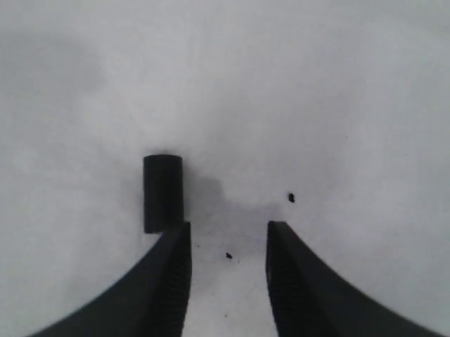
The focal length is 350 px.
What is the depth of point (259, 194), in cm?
16.9
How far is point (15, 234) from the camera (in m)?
0.151
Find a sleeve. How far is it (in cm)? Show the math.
Position in the image: (162, 193)
Endpoints: (144, 194), (183, 193)
Apparent size = sqrt((183 - 144)**2 + (194 - 193)**2) = 39 px
Physical size ~ 1.7 cm
Depth = focal length * physical size / apparent size = 350 * 1.7 / 39 = 15.3 cm
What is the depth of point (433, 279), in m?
0.173
